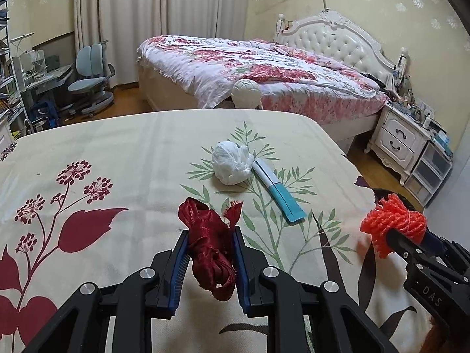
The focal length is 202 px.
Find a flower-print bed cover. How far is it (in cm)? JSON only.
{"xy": [76, 148], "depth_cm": 28.7}
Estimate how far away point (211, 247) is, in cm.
10.3
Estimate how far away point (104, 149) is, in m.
0.280
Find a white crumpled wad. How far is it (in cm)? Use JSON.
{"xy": [232, 161], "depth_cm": 21.0}
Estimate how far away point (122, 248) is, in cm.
16.8
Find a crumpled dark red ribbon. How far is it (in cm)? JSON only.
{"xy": [209, 246], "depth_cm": 10.3}
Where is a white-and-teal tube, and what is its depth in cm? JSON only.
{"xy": [279, 190], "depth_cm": 21.6}
